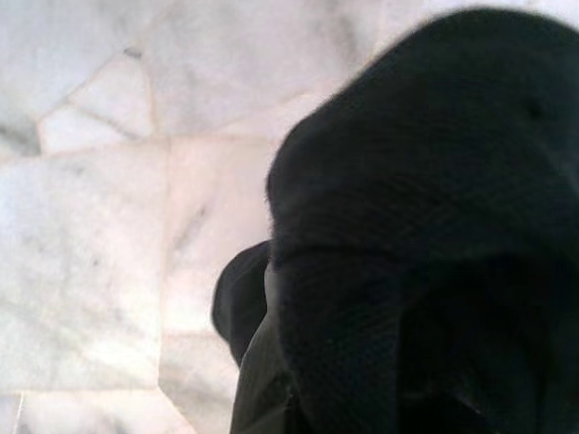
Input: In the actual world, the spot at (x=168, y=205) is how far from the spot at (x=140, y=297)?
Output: My estimate is 16.0 cm.
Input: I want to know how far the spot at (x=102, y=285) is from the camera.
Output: Roughly 69.9 cm.
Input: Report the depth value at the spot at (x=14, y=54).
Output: The spot at (x=14, y=54) sits about 74.8 cm away.
